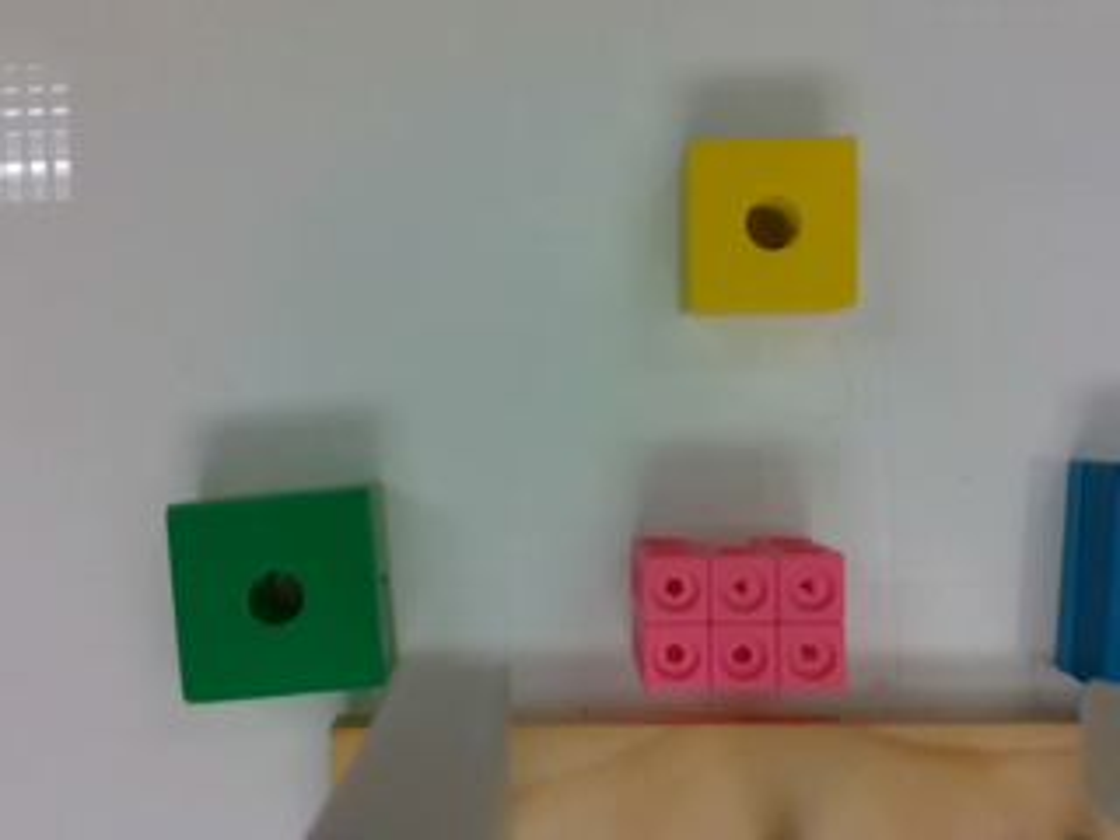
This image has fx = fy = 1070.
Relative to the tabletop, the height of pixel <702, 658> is 0.036 m.
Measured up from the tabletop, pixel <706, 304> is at 0.026 m.
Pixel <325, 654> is 0.028 m above the tabletop.
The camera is 0.346 m above the tabletop.
